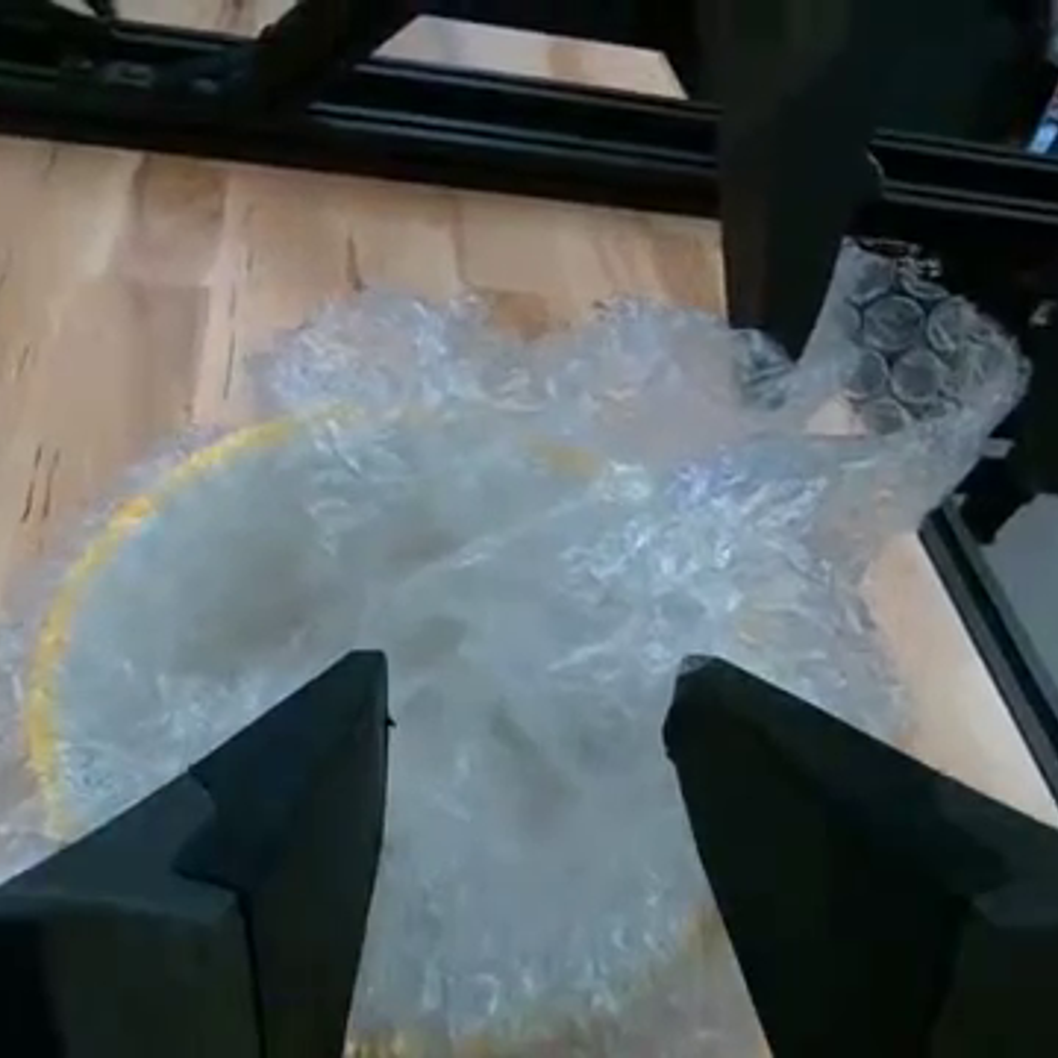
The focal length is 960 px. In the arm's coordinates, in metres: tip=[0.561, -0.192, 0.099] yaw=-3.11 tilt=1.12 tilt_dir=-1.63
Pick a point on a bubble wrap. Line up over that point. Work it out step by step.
Bubble wrap: at (568, 509)
Where the gripper would land: (514, 769)
Offset right in the picture: about 0.005 m
Offset up in the picture: about 0.031 m
Picture right, in the arm's axes = (cos(yaw), sin(yaw)) = (cos(-3.11), sin(-3.11)) = (-1.000, -0.032)
Picture up, in the arm's axes = (-sin(yaw), cos(yaw)) = (0.032, -1.000)
Move = offset right * picture right + offset up * picture up = 0.005 * (-1.000, -0.032) + 0.031 * (0.032, -1.000) = (-0.004, -0.031) m
New position = tip + move = (0.561, -0.192) + (-0.004, -0.031) = (0.557, -0.223) m
Length of the move = sqrt((-0.004)^2 + (-0.031)^2) = 0.031 m
Lined up before moving (within 0.02 m)? 0.031 >= 0.02, so no
